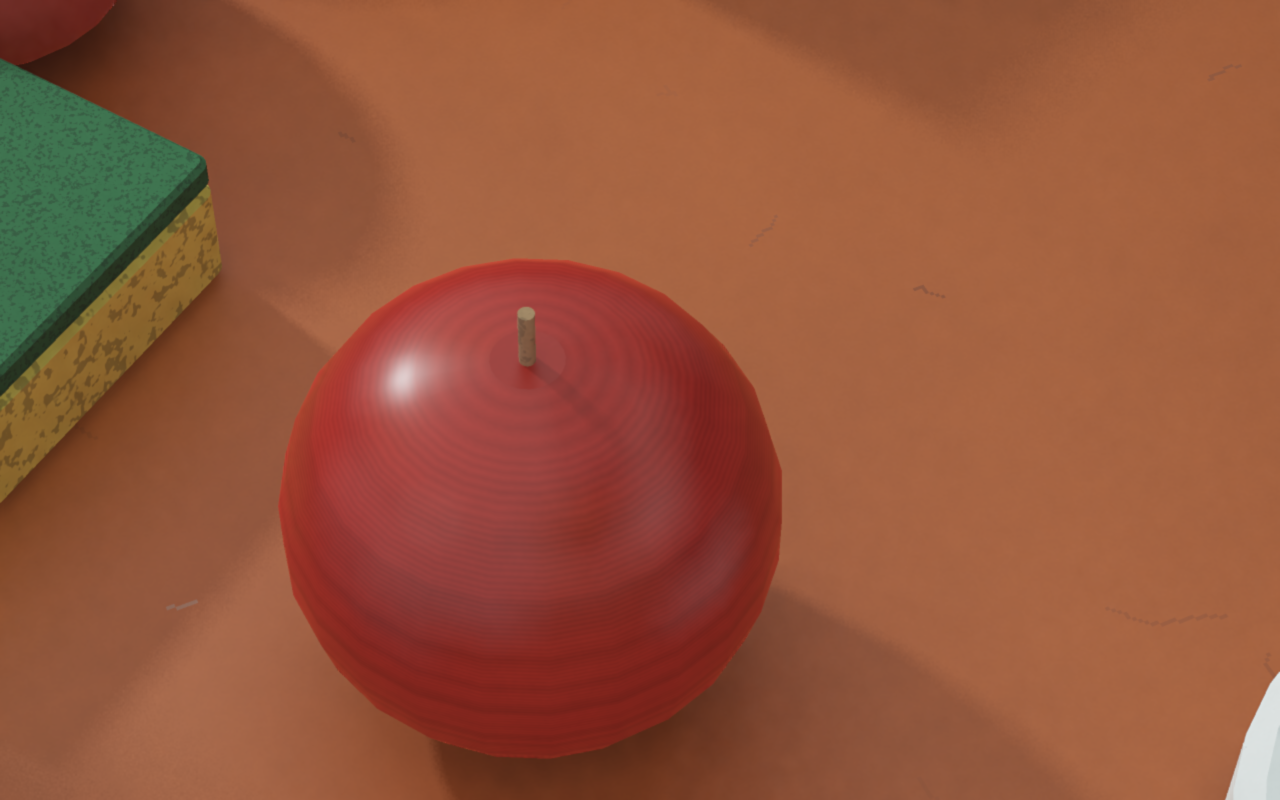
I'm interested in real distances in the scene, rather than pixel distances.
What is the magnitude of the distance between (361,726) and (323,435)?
2.37 inches

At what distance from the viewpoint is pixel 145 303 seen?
50.4 cm

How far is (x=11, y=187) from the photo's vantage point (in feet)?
1.633

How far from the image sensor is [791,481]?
0.497 m

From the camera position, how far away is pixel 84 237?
49.1 centimetres

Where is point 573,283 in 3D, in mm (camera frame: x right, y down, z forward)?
(-10, -17, 435)

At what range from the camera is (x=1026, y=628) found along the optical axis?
479 mm

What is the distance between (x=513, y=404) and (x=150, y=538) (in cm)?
9.8

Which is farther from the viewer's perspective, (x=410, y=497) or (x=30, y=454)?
(x=30, y=454)

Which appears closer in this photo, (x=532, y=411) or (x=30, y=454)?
(x=532, y=411)

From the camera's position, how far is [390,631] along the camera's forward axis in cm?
42.0

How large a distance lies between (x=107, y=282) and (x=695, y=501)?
0.125m

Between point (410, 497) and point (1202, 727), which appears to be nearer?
point (410, 497)

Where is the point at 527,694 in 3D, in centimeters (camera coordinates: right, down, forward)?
(-1.6, 4.2, 42.1)

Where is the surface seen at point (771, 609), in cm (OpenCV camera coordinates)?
(2.2, 3.4, 48.0)

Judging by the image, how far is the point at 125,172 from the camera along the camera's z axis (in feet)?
1.641

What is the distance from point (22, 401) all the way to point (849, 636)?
0.464 feet

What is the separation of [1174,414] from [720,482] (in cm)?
11.7

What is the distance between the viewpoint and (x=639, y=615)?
41.7 cm

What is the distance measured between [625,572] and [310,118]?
167mm

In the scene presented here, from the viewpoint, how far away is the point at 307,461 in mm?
430
